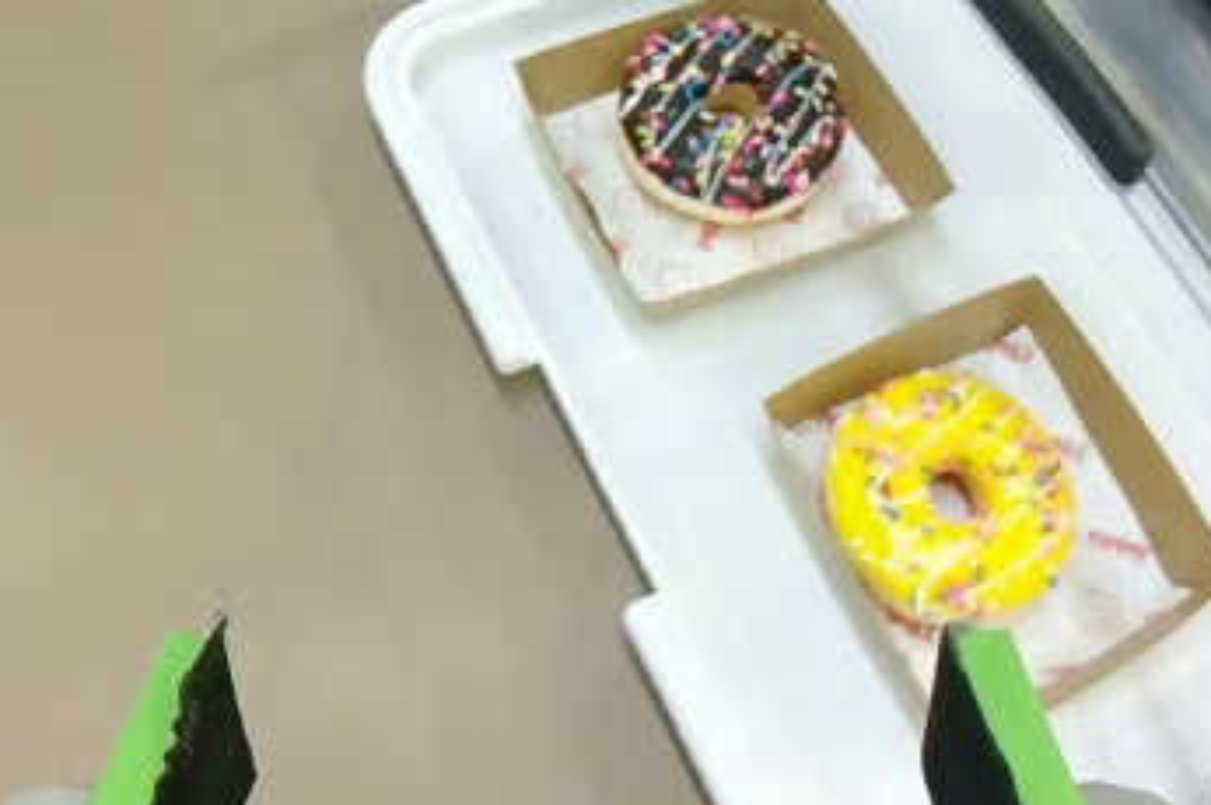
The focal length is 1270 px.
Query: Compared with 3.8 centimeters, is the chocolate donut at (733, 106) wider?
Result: yes
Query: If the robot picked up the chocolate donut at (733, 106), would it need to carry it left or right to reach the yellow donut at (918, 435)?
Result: right
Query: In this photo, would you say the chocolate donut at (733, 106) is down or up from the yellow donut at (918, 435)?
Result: up
